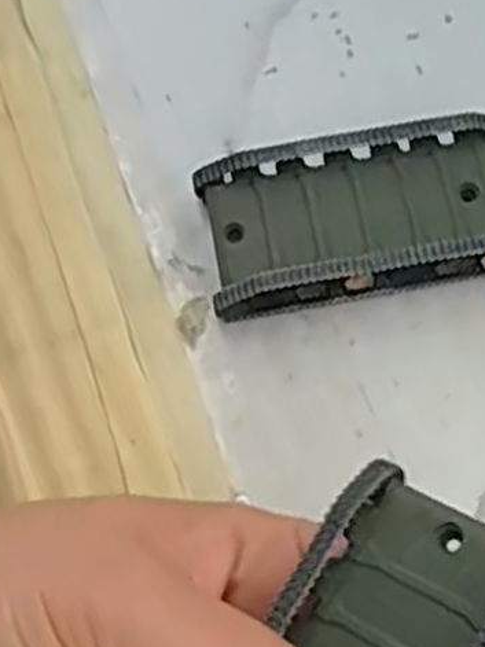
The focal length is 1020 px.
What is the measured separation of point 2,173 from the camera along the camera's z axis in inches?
11.90

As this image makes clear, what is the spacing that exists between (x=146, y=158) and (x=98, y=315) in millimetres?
55

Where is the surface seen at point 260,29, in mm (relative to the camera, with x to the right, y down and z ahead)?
(6, -91, 327)

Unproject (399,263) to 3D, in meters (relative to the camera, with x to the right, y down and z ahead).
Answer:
(0.042, -0.016, 0.271)

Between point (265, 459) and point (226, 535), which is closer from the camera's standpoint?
point (226, 535)

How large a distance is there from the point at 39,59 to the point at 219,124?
2.28 inches

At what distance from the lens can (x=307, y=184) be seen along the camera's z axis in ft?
0.948

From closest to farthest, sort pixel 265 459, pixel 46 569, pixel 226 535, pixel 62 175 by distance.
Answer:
pixel 46 569 → pixel 226 535 → pixel 265 459 → pixel 62 175

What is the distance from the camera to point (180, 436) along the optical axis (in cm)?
27.0

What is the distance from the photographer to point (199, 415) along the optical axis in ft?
0.898

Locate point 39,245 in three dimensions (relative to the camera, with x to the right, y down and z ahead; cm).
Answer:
(-5.6, -2.1, 29.1)

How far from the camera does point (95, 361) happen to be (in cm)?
27.5

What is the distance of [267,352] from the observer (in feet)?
0.920

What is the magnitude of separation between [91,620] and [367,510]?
0.187 feet

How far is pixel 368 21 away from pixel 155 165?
82 mm

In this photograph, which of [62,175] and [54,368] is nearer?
[54,368]

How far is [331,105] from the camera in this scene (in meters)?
0.314

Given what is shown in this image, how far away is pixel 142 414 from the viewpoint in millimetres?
271

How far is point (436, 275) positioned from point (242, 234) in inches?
2.16

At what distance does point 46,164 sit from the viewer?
0.996ft

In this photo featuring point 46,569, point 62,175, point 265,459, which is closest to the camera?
point 46,569

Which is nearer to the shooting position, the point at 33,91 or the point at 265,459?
the point at 265,459
